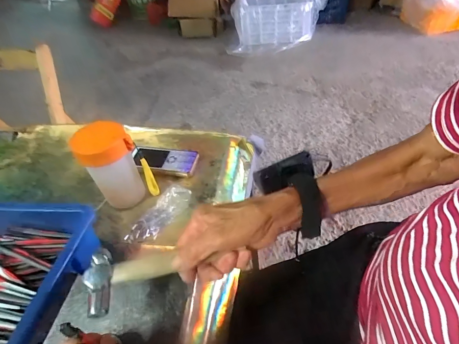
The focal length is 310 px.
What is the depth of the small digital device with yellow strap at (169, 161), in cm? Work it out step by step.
Edges: (132, 154), (198, 160)
Physical size ≈ 11.8 cm
Size in the image = √((198 - 132)² + (160 - 154)²) = 66 px
Depth = focal length × physical size / size in the image = 310 × 11.8 / 66 = 55.4 cm
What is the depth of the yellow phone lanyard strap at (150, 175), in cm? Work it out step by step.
Edges: (141, 158), (156, 195)
Physical size ≈ 6.4 cm
Size in the image = √((156 - 141)² + (195 - 158)²) = 40 px
Depth = focal length × physical size / size in the image = 310 × 6.4 / 40 = 49.6 cm
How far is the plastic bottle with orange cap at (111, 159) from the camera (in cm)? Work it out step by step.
Edges: (85, 125), (141, 201)
Physical size ≈ 14.0 cm
Size in the image = √((141 - 85)² + (201 - 125)²) = 94 px
Depth = focal length × physical size / size in the image = 310 × 14.0 / 94 = 46.2 cm
